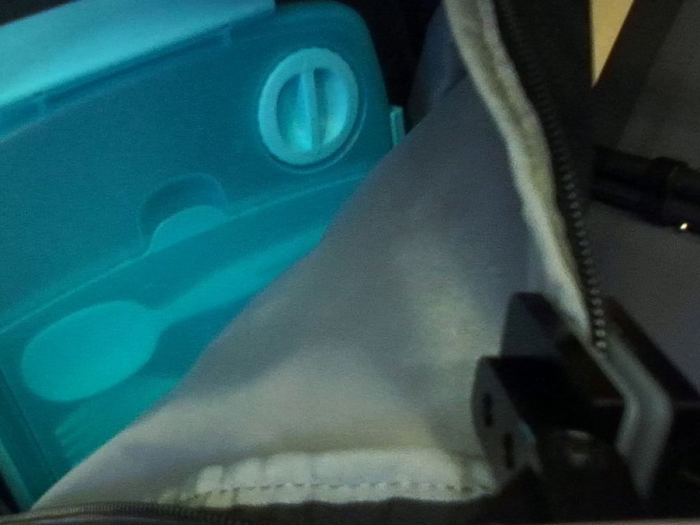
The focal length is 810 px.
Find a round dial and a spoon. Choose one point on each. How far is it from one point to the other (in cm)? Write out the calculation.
Round dial: pixel (309, 106), depth ≈ 30.5 cm
Spoon: pixel (88, 349), depth ≈ 30.8 cm
Gap across the image ≈ 12.3 cm
Depth gap = 30.8 - 30.5 = 0.3 cm
Straight-line distance = √(gap across the image² + depth gap²) = √(12.3² + 0.3²) = 12.3 cm
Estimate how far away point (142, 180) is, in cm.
29.1
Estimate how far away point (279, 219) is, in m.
0.320
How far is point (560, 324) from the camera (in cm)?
13.8
